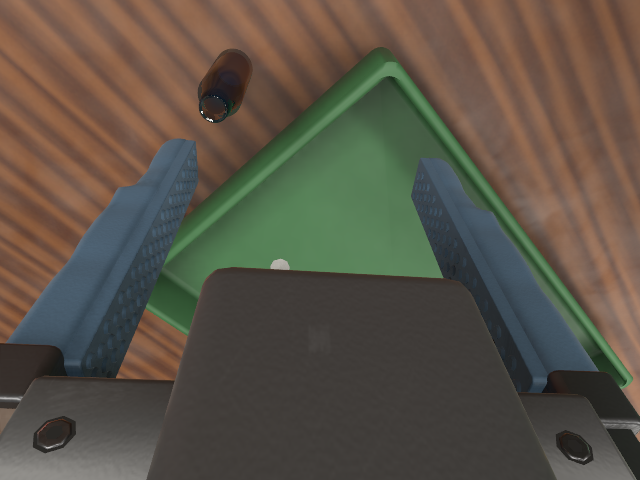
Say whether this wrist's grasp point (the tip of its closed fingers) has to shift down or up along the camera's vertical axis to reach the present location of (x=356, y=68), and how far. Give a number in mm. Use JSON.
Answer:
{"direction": "up", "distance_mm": 91}

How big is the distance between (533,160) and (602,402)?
1.073 feet

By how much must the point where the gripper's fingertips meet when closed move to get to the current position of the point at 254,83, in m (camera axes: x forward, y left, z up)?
(0.157, 0.043, 0.087)

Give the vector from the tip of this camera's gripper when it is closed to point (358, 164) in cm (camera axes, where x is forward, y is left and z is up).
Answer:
(19.0, -3.5, 3.4)

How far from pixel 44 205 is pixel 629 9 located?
0.466 m

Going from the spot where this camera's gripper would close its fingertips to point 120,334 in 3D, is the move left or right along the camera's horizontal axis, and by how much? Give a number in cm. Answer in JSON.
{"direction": "left", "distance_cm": 3.7}

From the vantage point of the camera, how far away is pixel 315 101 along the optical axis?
0.325 meters

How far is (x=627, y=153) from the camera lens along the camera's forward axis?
363 millimetres

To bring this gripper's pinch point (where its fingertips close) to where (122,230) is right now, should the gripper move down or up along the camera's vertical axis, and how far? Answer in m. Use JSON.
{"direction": "down", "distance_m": 0.024}

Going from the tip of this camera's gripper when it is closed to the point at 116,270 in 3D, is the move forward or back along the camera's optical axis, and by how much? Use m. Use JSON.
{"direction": "back", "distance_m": 0.069}

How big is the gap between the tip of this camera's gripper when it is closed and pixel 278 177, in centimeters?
19.8

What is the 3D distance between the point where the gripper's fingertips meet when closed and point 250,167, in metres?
0.175

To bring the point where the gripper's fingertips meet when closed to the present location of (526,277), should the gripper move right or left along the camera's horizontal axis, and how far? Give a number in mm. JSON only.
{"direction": "right", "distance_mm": 55}

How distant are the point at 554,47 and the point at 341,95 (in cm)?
16.0

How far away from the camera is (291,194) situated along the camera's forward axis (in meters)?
0.370

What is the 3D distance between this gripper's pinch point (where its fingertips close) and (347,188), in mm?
204

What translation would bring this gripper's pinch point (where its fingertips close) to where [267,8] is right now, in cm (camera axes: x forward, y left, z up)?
(12.9, 3.0, 12.7)

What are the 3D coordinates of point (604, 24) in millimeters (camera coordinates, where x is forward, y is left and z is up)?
(307, -196, 149)

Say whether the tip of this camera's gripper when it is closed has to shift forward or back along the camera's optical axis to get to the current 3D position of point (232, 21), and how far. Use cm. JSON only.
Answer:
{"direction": "forward", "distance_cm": 13.3}

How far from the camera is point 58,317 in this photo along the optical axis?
0.273 feet
